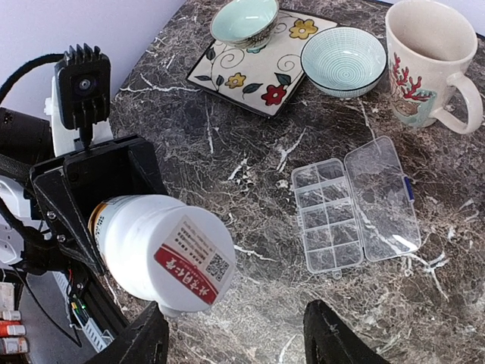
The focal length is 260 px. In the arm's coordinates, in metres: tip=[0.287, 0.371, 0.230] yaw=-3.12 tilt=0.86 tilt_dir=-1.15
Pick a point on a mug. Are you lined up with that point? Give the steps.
Mug: pixel (424, 64)
Spot straight below the gripper: (311, 280)
Gap right in the picture ≈ 0.140 m
Gap up in the picture ≈ 0.167 m
Picture right, in the arm's axes = (cos(yaw), sin(yaw)) = (cos(-3.12), sin(-3.12)) = (-1.000, -0.022)
Picture up, in the arm's axes = (-sin(yaw), cos(yaw)) = (0.022, -1.000)
Move = gap right × picture right + gap up × picture up = 0.140 × (-1.000, -0.022) + 0.167 × (0.022, -1.000) = (-0.136, -0.170) m
Target = tip + move = (0.287, 0.371) + (-0.136, -0.170) = (0.151, 0.201) m
Length of the move = √((-0.136)² + (-0.170)²) = 0.218 m
Lined up (within 0.02 m)? 0.218 ≥ 0.02, so no
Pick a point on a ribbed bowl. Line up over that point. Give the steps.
Ribbed bowl: pixel (343, 61)
Spot straight below the gripper: (311, 280)
Gap right in the picture ≈ 0.081 m
Gap up in the picture ≈ 0.281 m
Picture right, in the arm's axes = (cos(yaw), sin(yaw)) = (cos(-3.12), sin(-3.12)) = (-1.000, -0.022)
Picture up, in the arm's axes = (-sin(yaw), cos(yaw)) = (0.022, -1.000)
Move = gap right × picture right + gap up × picture up = 0.081 × (-1.000, -0.022) + 0.281 × (0.022, -1.000) = (-0.075, -0.283) m
Target = tip + move = (0.287, 0.371) + (-0.075, -0.283) = (0.212, 0.088) m
Length of the move = √((-0.075)² + (-0.283)²) = 0.293 m
Lined up to begin with (within 0.02 m)? 0.293 ≥ 0.02, so no
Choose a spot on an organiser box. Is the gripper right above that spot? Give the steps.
Organiser box: pixel (326, 220)
Spot straight below the gripper: (311, 280)
Gap right in the picture ≈ 0.022 m
Gap up in the picture ≈ 0.072 m
Picture right, in the arm's axes = (cos(yaw), sin(yaw)) = (cos(-3.12), sin(-3.12)) = (-1.000, -0.022)
Picture up, in the arm's axes = (-sin(yaw), cos(yaw)) = (0.022, -1.000)
Move = gap right × picture right + gap up × picture up = 0.022 × (-1.000, -0.022) + 0.072 × (0.022, -1.000) = (-0.020, -0.072) m
Target = tip + move = (0.287, 0.371) + (-0.020, -0.072) = (0.267, 0.299) m
Length of the move = √((-0.020)² + (-0.072)²) = 0.075 m
Lined up (within 0.02 m)? 0.075 ≥ 0.02, so no
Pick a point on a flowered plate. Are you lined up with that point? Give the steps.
Flowered plate: pixel (258, 72)
Spot straight below the gripper: (311, 280)
Gap right in the picture ≈ -0.052 m
Gap up in the picture ≈ 0.310 m
Picture right, in the arm's axes = (cos(yaw), sin(yaw)) = (cos(-3.12), sin(-3.12)) = (-1.000, -0.022)
Picture up, in the arm's axes = (-sin(yaw), cos(yaw)) = (0.022, -1.000)
Move = gap right × picture right + gap up × picture up = -0.052 × (-1.000, -0.022) + 0.310 × (0.022, -1.000) = (0.059, -0.309) m
Target = tip + move = (0.287, 0.371) + (0.059, -0.309) = (0.346, 0.062) m
Length of the move = √(0.059² + (-0.309)²) = 0.315 m
Lined up (within 0.02 m)? 0.315 ≥ 0.02, so no
